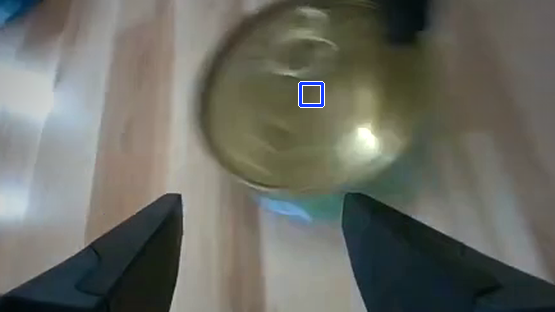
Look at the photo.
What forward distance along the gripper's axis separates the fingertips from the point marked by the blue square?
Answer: 0.068 metres
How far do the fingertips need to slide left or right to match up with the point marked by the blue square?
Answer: Right: 0.022 metres
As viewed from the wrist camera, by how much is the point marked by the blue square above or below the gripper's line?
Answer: Up: 0.016 metres
